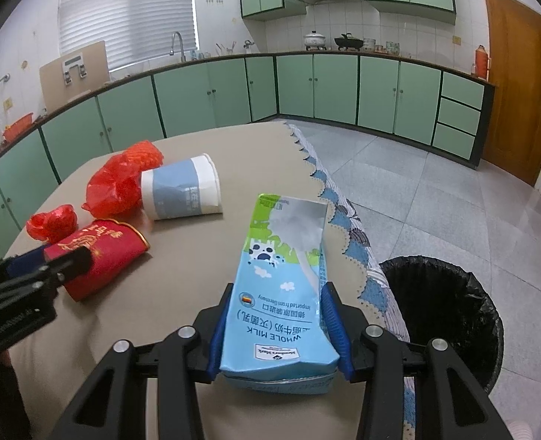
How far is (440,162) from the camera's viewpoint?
1430mm

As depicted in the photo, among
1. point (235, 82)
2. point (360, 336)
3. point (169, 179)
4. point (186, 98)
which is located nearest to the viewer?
point (360, 336)

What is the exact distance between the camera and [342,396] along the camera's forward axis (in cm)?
8.3

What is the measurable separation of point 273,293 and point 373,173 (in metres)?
1.39

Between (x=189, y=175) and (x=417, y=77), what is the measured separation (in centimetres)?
201.0

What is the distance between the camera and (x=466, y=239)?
2.607ft

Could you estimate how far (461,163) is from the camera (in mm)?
1411

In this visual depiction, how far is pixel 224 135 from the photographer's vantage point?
406mm

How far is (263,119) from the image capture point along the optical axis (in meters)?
2.34

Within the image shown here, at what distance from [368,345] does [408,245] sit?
0.92 m

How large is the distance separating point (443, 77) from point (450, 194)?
1003mm

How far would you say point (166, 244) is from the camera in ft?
0.60

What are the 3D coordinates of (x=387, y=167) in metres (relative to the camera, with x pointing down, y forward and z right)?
(-0.361, 1.365, 0.778)

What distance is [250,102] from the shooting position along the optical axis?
208.2 cm

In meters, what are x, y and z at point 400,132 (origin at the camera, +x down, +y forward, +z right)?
(-0.791, 1.690, 1.141)

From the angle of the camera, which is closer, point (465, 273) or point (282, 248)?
point (282, 248)

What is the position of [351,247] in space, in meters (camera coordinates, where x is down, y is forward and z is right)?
(0.019, 0.159, 0.059)

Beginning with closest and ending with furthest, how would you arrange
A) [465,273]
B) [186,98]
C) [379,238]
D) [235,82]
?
[465,273] → [379,238] → [186,98] → [235,82]

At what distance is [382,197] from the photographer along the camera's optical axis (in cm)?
109.4

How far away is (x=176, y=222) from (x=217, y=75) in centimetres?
194.5

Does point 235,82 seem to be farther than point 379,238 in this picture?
Yes

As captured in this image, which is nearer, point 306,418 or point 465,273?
point 306,418

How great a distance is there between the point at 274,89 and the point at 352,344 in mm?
2645
